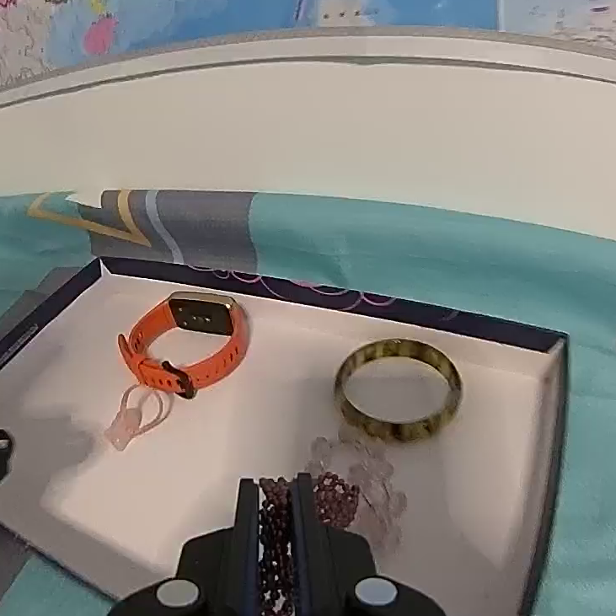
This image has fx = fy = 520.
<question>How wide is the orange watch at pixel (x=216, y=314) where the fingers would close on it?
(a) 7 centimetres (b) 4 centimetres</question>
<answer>a</answer>
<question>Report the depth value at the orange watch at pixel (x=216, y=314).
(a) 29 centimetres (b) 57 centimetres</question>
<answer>a</answer>
